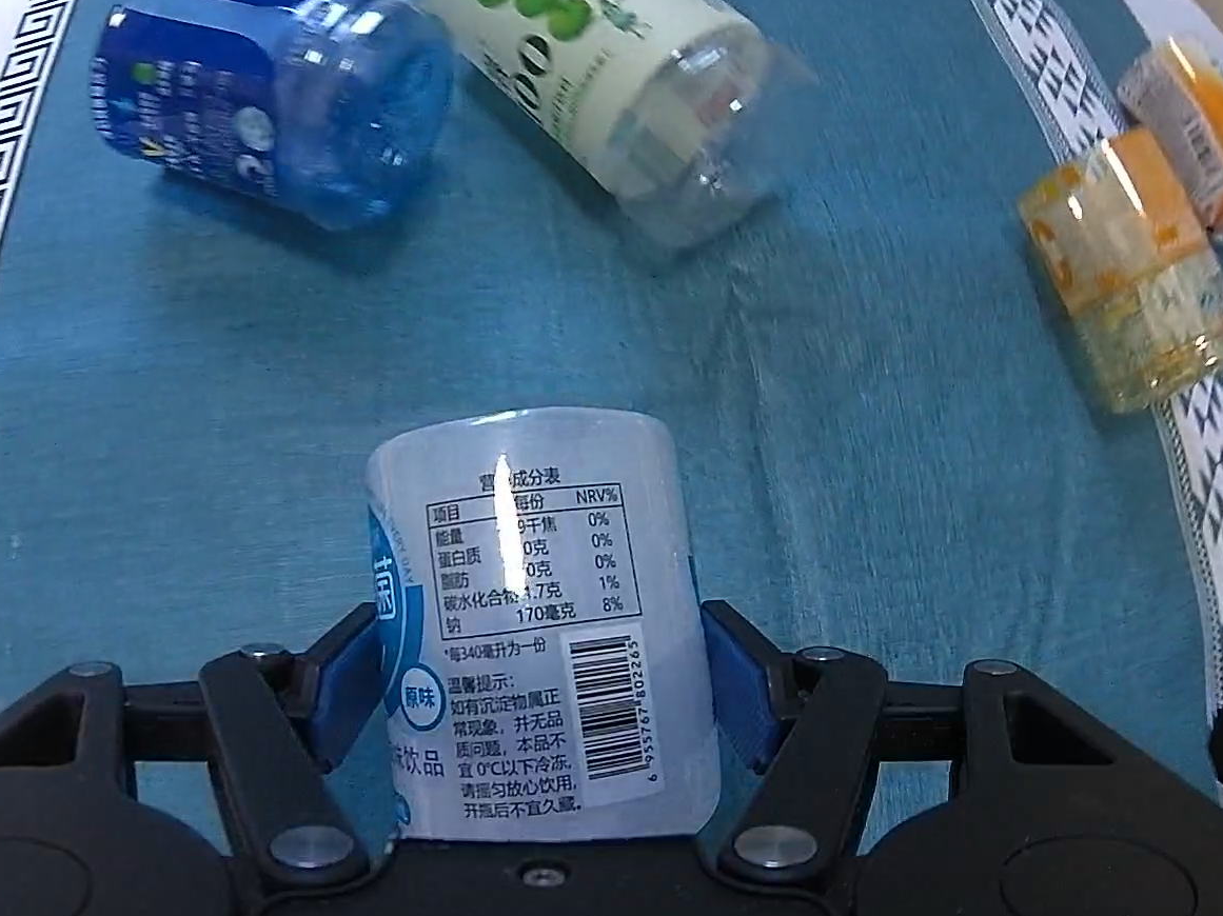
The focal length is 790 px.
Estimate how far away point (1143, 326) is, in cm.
18.6
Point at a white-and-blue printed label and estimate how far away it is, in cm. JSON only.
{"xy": [530, 606], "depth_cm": 11.5}
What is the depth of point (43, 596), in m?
0.178
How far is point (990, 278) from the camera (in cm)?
23.2
